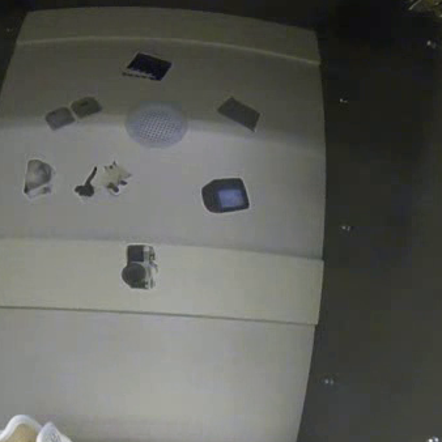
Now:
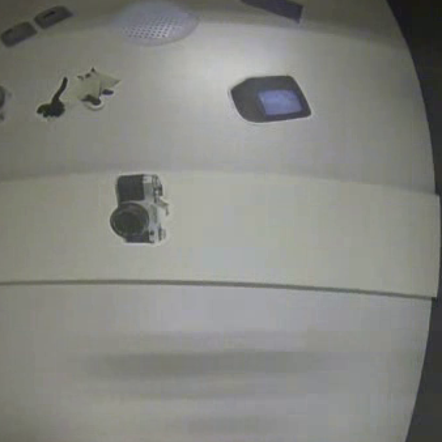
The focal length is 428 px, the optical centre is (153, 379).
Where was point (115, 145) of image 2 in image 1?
[126, 222]
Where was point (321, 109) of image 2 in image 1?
[256, 203]
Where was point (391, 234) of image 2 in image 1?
[292, 286]
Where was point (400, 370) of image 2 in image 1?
[296, 369]
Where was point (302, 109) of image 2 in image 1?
[244, 203]
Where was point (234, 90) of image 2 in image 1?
[204, 189]
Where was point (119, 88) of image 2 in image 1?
[131, 180]
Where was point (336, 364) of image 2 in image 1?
[255, 364]
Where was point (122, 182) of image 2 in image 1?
[130, 249]
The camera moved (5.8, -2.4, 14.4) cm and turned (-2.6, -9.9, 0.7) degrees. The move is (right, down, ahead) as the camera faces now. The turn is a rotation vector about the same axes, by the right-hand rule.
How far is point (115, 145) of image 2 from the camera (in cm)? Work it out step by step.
Match in image 1: (126, 222)
Lens distortion: too large to triangulate
Estimated depth ≈ 21.0 cm
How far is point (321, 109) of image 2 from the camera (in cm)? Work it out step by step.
Match in image 1: (256, 203)
Lens distortion: too large to triangulate
Estimated depth ≈ 18.8 cm
